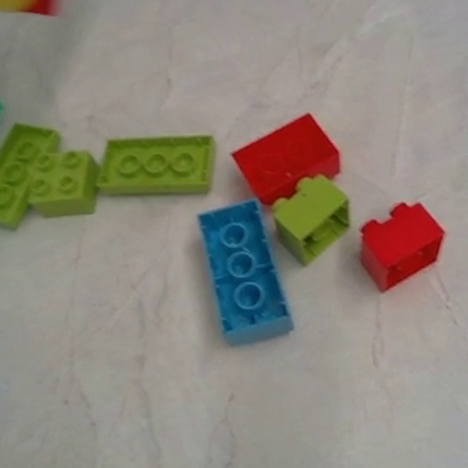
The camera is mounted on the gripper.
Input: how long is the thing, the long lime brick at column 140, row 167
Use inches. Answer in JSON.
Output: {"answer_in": 2.5}
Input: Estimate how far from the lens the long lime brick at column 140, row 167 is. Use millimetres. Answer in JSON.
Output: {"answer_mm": 330}
